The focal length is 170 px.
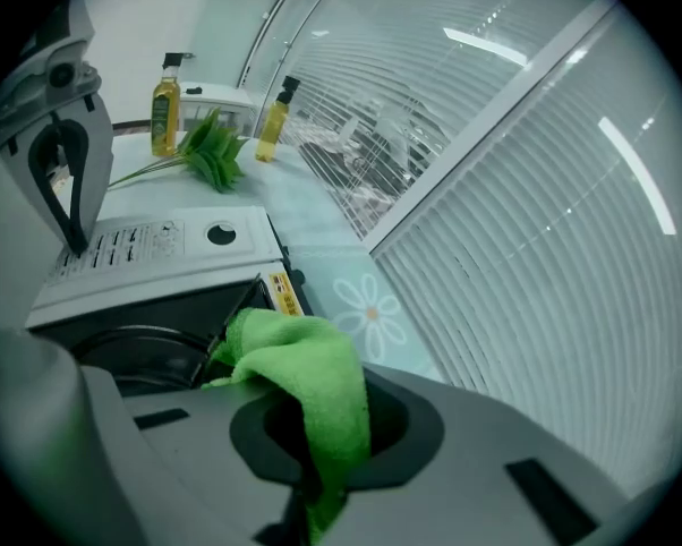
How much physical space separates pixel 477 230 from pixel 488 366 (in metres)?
0.241

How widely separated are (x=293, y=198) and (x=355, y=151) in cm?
19.9

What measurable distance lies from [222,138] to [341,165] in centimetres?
28.5

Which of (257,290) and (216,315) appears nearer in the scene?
(216,315)

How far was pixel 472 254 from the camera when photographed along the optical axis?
0.244 m

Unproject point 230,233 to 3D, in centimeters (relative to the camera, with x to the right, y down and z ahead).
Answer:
(-9.3, -3.3, 12.8)

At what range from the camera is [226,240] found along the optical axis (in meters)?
0.122

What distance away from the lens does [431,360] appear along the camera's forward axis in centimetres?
28.5

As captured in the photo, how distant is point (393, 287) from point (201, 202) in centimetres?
39.5

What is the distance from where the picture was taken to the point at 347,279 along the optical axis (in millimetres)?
289

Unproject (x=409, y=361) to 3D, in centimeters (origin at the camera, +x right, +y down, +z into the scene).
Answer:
(11.6, 15.0, 25.8)

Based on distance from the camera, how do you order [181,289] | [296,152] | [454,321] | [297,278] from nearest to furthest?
[181,289] → [297,278] → [454,321] → [296,152]

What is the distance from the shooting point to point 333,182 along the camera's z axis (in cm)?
43.1

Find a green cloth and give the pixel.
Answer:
(305,378)

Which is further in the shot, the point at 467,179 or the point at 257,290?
the point at 467,179

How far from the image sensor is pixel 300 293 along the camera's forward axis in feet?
0.453

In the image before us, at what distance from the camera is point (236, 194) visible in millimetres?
263

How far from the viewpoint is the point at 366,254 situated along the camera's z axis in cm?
35.9
